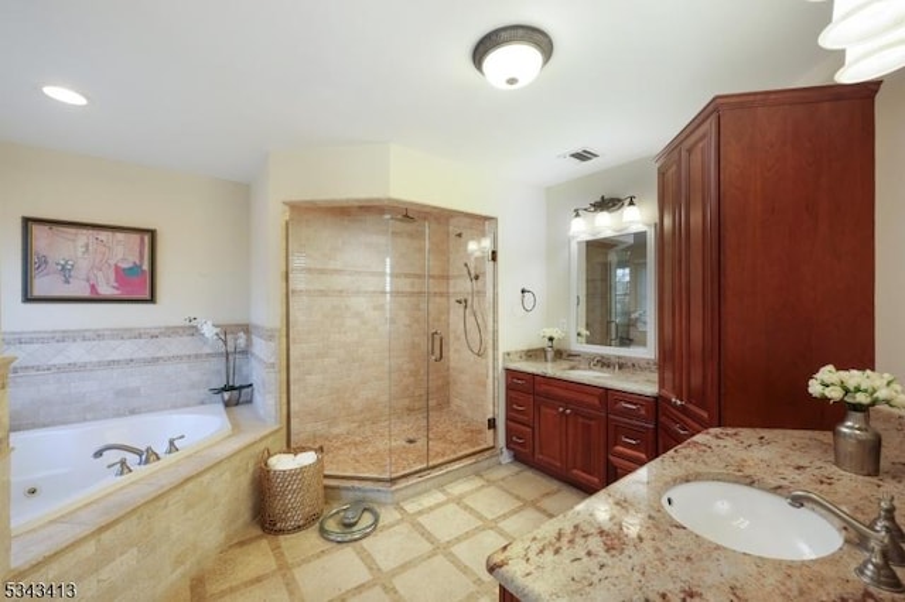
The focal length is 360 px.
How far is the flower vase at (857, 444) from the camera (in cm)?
109.0
